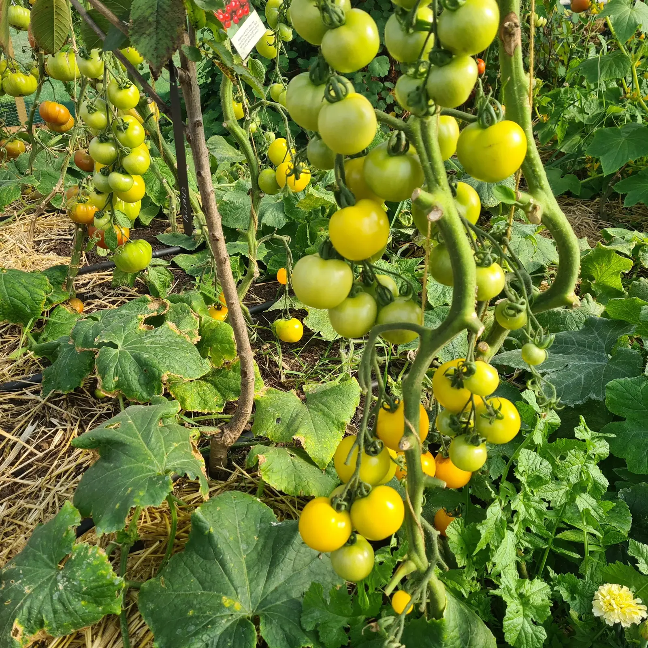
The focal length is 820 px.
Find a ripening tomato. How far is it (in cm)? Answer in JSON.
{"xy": [492, 150], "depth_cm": 61.3}
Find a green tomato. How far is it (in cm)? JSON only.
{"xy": [351, 43], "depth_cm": 58.3}
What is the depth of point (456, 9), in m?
0.563
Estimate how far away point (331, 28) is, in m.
0.592
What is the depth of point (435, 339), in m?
0.661
